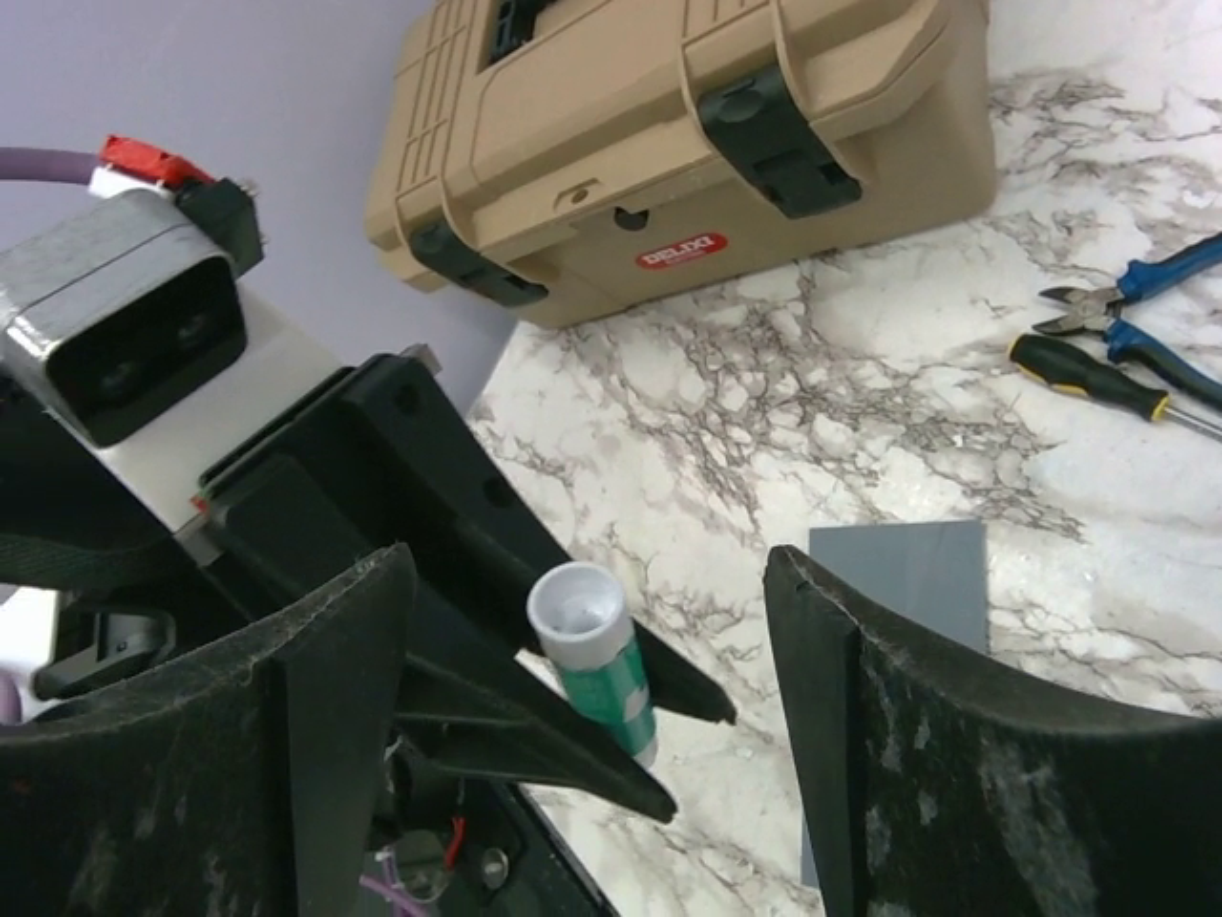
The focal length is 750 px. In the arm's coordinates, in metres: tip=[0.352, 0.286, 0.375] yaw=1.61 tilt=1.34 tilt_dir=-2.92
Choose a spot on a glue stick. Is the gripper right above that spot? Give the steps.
Glue stick: pixel (579, 616)
Going straight down, the gripper lands at: (606, 568)
Offset right in the image ≈ -0.006 m
Offset up in the image ≈ -0.009 m
Image right, in the arm's axes = (cos(yaw), sin(yaw)) = (cos(1.61), sin(1.61)) = (-0.039, 0.999)
Image up, in the arm's axes = (-sin(yaw), cos(yaw)) = (-0.999, -0.039)
Move = offset right × image right + offset up × image up = -0.006 × (-0.039, 0.999) + (-0.009) × (-0.999, -0.039) = (0.009, -0.006) m
Goal = tip + move = (0.352, 0.286) + (0.009, -0.006) = (0.361, 0.280) m
Distance to move = √(0.009² + (-0.006)²) = 0.011 m
Lined up (within 0.02 m)? 0.011 < 0.02, so yes
